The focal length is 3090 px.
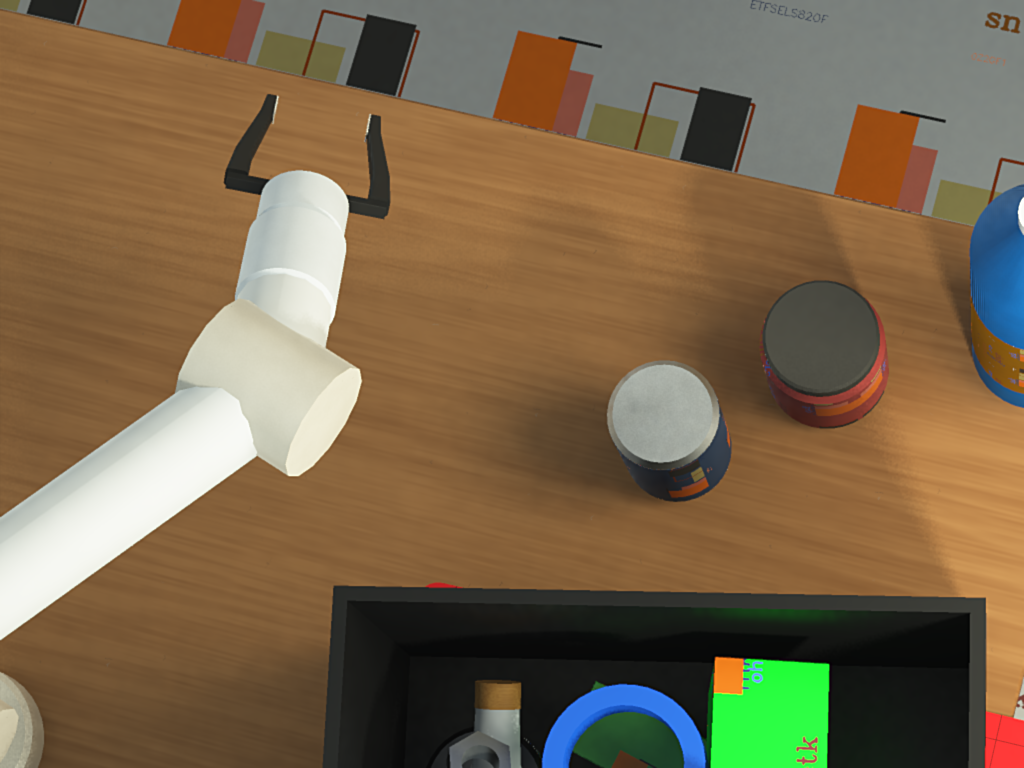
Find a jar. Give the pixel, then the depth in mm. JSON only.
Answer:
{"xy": [824, 354], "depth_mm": 2036}

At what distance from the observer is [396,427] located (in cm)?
216.9

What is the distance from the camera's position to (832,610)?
1.870 m

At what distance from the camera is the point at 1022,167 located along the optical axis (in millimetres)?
3069

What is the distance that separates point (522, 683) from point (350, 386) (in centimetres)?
30.5

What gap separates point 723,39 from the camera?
3148 millimetres

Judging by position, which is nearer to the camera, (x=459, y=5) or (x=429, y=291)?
(x=429, y=291)

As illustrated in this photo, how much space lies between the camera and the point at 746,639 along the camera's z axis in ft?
6.527

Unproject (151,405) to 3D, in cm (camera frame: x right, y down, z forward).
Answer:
(-25.6, 1.5, 220.0)

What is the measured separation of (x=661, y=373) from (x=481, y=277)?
204 mm

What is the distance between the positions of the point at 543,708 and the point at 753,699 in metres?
0.215

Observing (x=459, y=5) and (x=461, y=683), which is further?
(x=459, y=5)

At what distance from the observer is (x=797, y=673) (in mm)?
1938

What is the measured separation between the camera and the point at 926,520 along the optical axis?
2097 mm

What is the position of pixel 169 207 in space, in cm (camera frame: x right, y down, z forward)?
(-24.7, -12.7, 223.4)

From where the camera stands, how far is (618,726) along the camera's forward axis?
2007 millimetres

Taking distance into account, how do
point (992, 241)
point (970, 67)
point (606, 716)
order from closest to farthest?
point (992, 241), point (606, 716), point (970, 67)

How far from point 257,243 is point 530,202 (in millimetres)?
293
